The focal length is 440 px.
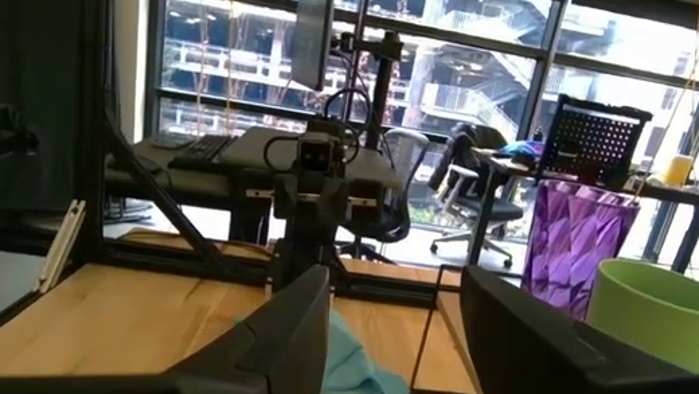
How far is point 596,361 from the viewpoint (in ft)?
0.198

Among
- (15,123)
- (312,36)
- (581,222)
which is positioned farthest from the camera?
(312,36)

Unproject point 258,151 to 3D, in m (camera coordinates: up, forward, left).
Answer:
(0.124, 1.196, 0.246)

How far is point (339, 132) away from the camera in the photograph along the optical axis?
2.079 ft

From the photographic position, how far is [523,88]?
3.632m

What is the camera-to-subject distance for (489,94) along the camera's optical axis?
364.8cm

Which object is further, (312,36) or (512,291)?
(312,36)

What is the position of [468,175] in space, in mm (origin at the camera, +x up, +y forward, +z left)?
(168, 3421, -940)

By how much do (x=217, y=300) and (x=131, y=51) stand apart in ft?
11.070

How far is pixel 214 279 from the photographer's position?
2.509ft

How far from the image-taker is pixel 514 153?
2.759 m

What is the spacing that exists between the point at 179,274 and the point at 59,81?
2857 mm

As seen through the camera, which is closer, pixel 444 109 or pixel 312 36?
pixel 312 36

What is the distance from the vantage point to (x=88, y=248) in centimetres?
74.0

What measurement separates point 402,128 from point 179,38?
6.381 ft

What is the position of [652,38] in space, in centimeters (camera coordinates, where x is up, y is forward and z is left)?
(131.1, 354.4, -250.6)

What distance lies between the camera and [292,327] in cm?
7.0

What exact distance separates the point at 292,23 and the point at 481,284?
3.680 meters

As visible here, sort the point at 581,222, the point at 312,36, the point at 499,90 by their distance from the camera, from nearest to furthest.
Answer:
the point at 581,222
the point at 312,36
the point at 499,90

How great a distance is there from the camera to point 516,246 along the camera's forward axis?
3811 millimetres

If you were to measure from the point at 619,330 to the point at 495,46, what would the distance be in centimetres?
368.2

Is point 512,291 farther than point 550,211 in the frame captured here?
No

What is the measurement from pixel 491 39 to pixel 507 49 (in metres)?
0.156
